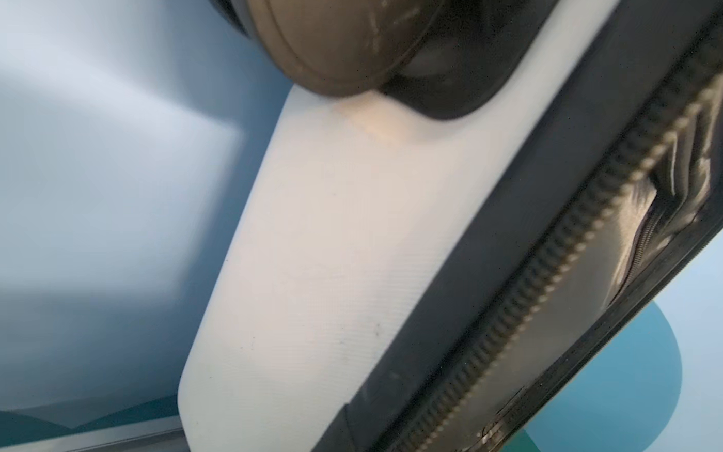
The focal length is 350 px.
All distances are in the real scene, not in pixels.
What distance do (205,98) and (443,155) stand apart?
120mm

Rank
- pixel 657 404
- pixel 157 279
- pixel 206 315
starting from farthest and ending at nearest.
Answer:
pixel 657 404 → pixel 157 279 → pixel 206 315

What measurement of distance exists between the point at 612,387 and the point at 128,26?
0.856m

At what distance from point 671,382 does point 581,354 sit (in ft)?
1.429

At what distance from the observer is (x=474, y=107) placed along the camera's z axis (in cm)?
8.1

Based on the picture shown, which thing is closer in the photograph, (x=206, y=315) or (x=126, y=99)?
(x=126, y=99)

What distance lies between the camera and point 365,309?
0.093 m

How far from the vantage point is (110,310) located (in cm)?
19.6

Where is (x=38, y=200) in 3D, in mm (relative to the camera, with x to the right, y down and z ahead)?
(-142, -11, 142)

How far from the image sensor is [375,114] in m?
0.101

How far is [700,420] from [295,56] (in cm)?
84.1

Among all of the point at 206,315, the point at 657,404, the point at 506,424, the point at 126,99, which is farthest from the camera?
the point at 657,404

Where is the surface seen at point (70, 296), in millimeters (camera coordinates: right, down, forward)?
(-162, 37, 177)

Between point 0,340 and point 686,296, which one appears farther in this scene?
point 686,296

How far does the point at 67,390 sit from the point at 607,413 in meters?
0.839

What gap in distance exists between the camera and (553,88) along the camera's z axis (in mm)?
70

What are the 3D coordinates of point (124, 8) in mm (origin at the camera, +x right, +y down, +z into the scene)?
(-84, -71, 123)

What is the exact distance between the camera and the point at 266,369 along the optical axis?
0.400 ft

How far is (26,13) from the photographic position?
110 millimetres

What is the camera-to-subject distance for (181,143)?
16.1cm

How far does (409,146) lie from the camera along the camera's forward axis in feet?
0.302

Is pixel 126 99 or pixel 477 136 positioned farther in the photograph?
pixel 126 99
